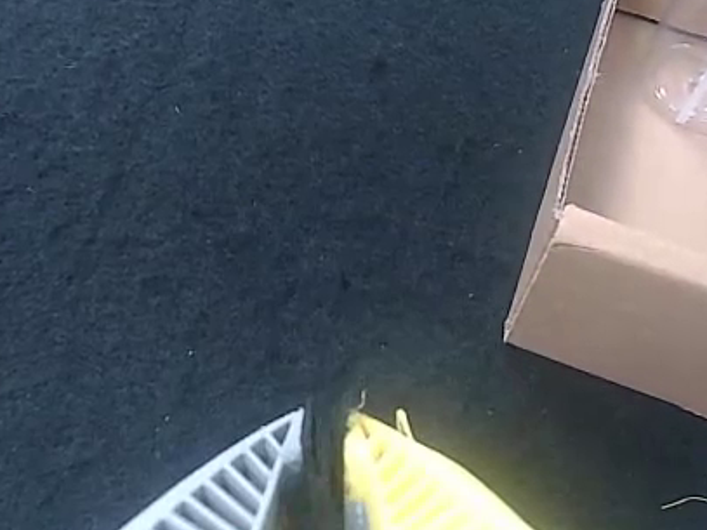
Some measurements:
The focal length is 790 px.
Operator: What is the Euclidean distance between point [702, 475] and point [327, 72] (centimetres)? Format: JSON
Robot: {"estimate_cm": 16.4}
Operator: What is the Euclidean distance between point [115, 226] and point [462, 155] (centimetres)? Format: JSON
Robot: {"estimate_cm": 10.4}
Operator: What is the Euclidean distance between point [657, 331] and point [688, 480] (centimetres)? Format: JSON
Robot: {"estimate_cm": 4.5}
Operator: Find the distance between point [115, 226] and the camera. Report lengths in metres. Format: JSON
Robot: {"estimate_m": 0.221}
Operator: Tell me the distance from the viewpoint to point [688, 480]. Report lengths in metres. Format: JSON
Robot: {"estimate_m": 0.191}
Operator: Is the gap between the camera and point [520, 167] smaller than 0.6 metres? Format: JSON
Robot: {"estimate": true}
